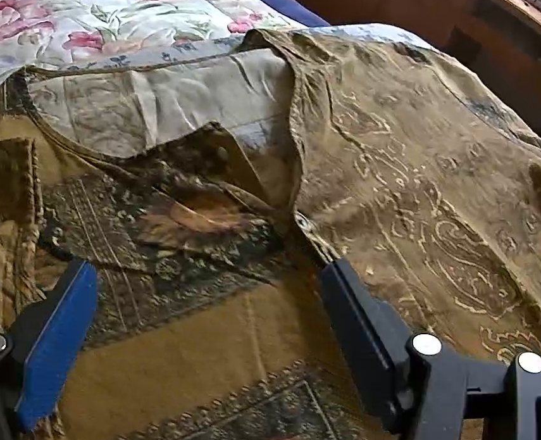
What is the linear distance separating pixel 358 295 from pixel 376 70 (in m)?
0.272

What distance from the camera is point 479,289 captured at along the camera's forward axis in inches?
7.98

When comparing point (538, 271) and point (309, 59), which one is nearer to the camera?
point (538, 271)

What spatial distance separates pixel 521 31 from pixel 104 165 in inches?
53.52

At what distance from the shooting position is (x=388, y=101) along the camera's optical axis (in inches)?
11.40

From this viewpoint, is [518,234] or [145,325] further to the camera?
[518,234]

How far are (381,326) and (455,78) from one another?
14.12 inches

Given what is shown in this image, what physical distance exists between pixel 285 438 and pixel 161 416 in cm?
4.7

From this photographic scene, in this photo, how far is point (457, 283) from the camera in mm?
201

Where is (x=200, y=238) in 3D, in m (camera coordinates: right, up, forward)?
(-0.032, -0.009, 0.178)

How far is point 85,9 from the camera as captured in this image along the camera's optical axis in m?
0.791

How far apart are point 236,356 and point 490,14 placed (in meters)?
1.390

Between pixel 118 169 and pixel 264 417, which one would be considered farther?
pixel 118 169

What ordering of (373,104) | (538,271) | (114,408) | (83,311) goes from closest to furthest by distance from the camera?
(83,311) → (114,408) → (538,271) → (373,104)

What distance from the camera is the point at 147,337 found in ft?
0.473

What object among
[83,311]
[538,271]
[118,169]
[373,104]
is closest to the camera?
[83,311]

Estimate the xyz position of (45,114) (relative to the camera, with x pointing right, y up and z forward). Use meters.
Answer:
(-0.133, 0.061, 0.201)

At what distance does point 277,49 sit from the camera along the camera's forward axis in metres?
0.292

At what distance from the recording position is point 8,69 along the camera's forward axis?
0.595m

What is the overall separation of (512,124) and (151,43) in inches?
27.53

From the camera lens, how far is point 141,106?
22.4 centimetres

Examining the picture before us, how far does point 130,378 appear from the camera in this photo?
0.132 metres

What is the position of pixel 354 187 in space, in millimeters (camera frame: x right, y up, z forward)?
(49, 18, 223)
